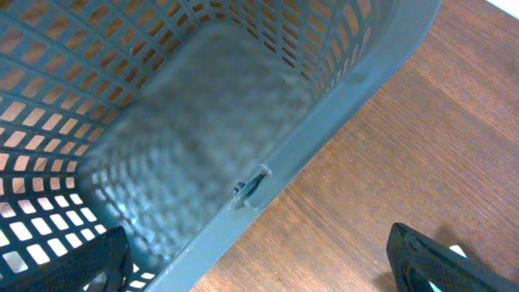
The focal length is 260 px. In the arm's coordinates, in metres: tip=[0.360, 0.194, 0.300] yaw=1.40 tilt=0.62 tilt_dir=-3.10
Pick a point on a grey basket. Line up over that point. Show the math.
Grey basket: pixel (87, 49)
Spot straight below the gripper: (291, 199)
Gap right in the picture ≈ -0.220 m
Gap up in the picture ≈ 0.169 m
Picture right, in the arm's axes = (cos(yaw), sin(yaw)) = (cos(1.40), sin(1.40)) = (0.170, 0.985)
Picture up, in the arm's axes = (-sin(yaw), cos(yaw)) = (-0.985, 0.170)
Move = gap right × picture right + gap up × picture up = -0.220 × (0.170, 0.985) + 0.169 × (-0.985, 0.170) = (-0.204, -0.188) m
Target = tip + move = (0.360, 0.194) + (-0.204, -0.188) = (0.156, 0.006) m
Distance to move = √((-0.204)² + (-0.188)²) = 0.277 m
Lined up already (within 0.02 m)? 0.277 ≥ 0.02, so no
